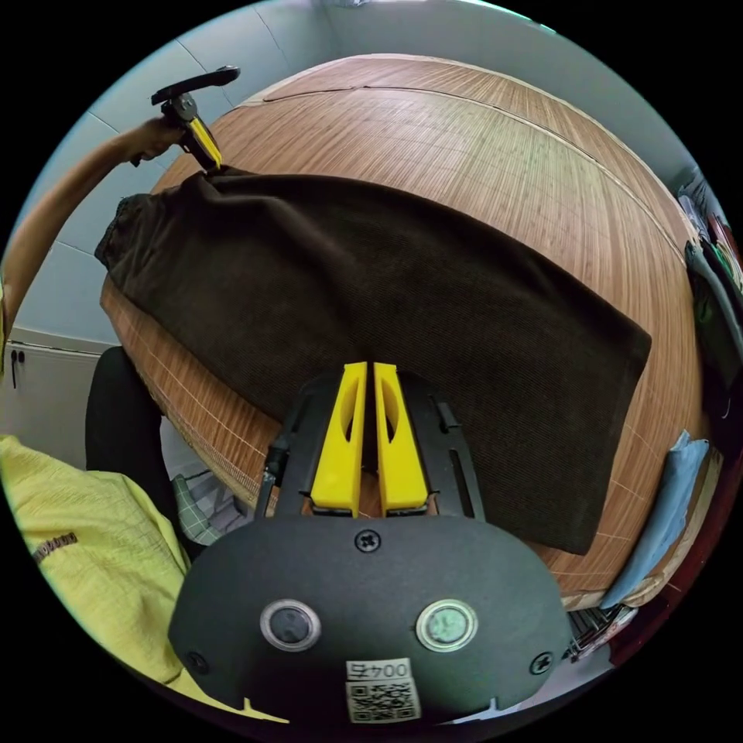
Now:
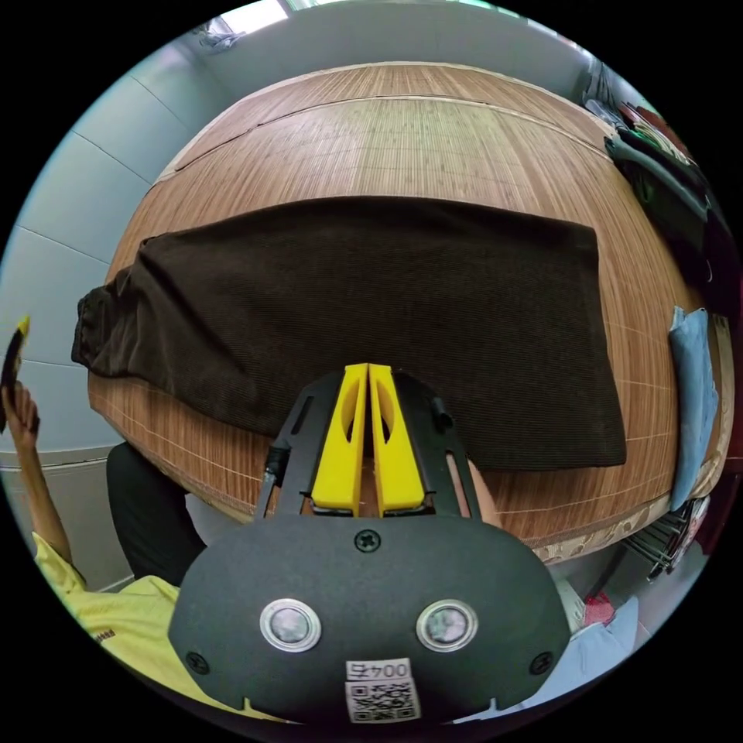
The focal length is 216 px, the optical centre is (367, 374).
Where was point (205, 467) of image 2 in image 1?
[198, 412]
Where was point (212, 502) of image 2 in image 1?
[193, 446]
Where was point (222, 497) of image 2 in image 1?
[206, 447]
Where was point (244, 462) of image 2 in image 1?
[240, 426]
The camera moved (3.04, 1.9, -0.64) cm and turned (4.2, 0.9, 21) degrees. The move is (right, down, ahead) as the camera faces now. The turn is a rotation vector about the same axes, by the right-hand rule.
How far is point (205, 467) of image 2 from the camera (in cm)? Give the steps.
Same point in image 1: (198, 412)
Lens distortion: too large to triangulate
Depth by eye ≈ 23.6 cm
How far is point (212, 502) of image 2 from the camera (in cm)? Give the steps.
Same point in image 1: (193, 446)
Lens distortion: too large to triangulate
Depth by eye ≈ 24.8 cm
